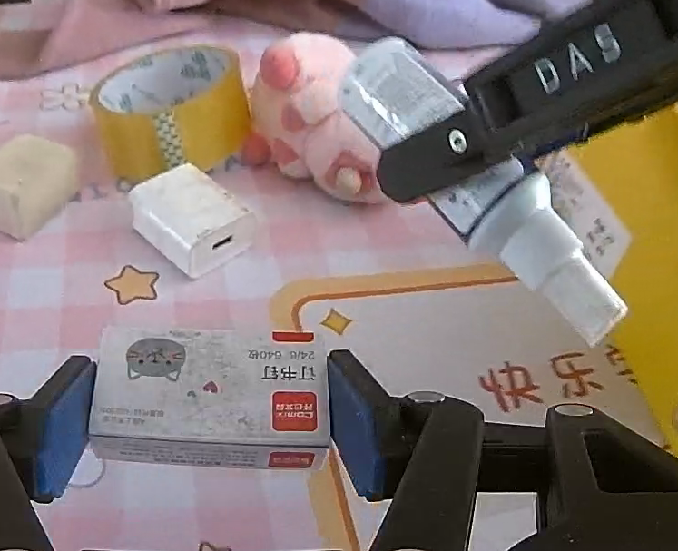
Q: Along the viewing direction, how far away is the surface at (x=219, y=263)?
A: approx. 33.2 cm
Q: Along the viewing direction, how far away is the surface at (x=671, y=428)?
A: approx. 29.3 cm
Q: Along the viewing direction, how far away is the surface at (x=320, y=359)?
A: approx. 15.0 cm
